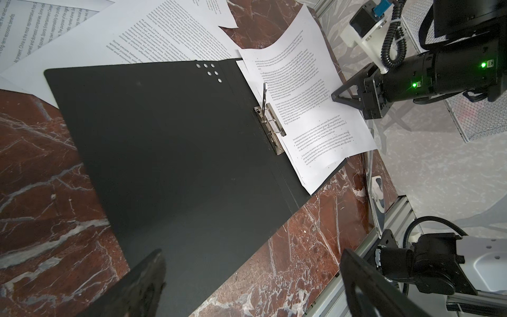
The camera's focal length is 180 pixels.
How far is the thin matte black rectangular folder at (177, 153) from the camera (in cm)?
24.1
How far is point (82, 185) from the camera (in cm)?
18.9
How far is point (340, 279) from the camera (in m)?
0.343
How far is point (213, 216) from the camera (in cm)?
25.1
